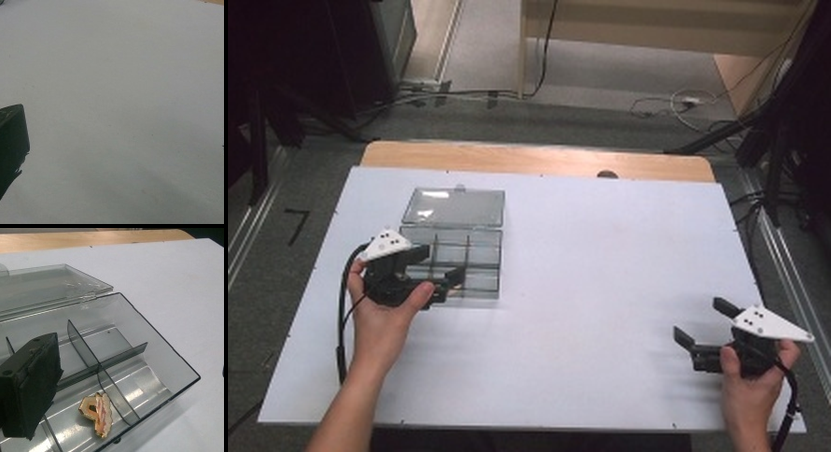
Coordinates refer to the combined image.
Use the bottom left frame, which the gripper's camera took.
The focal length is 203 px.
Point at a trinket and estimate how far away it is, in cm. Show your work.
Pixel: (96, 412)
Endpoints: (88, 396), (110, 426)
Span in the image = sqrt((110 - 88)^2 + (426 - 396)^2) = 37 px
Real span ≈ 3.1 cm
Distance from the camera = focal length * real span / span in the image = 203 * 3.1 / 37 = 17.0 cm
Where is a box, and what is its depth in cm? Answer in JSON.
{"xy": [166, 363], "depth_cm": 20.0}
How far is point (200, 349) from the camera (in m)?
0.264
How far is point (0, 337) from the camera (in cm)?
17.3
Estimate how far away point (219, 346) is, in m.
0.278
